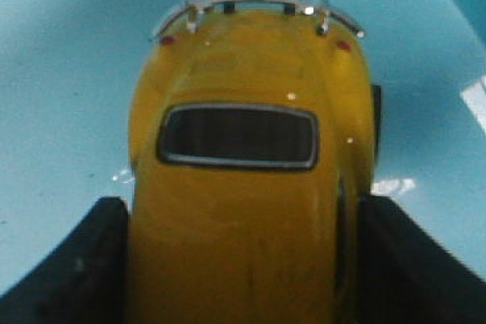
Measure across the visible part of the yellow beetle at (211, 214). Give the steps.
Actual size ~ 3.6 cm
Opposite edges: (133, 213), (354, 217)
Size in pixels = sqrt((354 - 133)**2 + (217 - 213)**2) = 221 px
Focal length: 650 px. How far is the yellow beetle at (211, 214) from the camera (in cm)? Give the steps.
Distance from the camera = focal length * actual size / size in pixels = 650 * 3.6 / 221 = 10.6 cm
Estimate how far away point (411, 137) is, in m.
0.19
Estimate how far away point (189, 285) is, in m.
0.10
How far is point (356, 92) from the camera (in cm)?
11.3
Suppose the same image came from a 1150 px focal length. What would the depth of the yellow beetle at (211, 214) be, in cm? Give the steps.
Distance from the camera = focal length * actual size / size in pixels = 1150 * 3.6 / 221 = 18.7 cm
